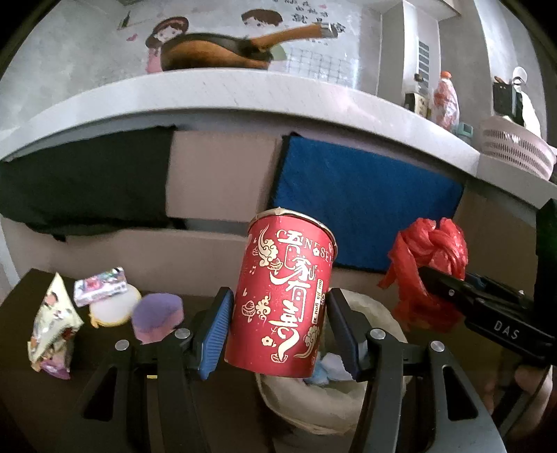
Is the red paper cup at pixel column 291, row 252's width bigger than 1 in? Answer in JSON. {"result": true}
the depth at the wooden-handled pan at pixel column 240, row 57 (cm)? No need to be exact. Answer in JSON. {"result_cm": 34}
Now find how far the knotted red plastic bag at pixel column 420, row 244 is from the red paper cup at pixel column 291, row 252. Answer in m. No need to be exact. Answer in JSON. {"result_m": 0.12}
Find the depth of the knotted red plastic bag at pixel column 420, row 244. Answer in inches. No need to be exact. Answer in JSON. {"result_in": 6}
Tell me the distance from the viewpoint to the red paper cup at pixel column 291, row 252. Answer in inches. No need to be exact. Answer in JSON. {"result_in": 4}
